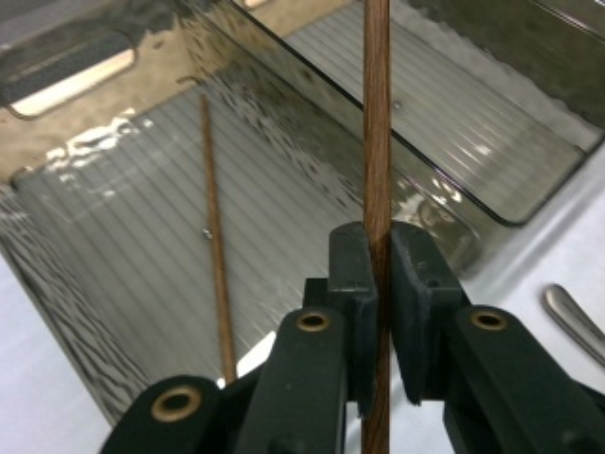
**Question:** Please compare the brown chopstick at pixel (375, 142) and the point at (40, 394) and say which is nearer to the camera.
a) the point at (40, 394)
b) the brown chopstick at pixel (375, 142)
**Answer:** b

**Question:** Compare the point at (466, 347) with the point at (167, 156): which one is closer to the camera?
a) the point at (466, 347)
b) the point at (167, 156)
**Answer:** a

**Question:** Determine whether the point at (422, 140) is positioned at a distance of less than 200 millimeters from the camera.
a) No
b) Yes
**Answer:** a

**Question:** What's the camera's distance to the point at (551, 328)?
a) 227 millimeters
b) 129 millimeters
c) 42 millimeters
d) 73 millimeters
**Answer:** a

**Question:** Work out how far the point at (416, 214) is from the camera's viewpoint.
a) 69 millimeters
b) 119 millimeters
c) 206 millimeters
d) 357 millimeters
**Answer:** c

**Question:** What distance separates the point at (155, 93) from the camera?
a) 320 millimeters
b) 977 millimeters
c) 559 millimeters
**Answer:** a

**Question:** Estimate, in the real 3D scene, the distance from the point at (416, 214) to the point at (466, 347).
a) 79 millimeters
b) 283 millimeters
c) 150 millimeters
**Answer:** c

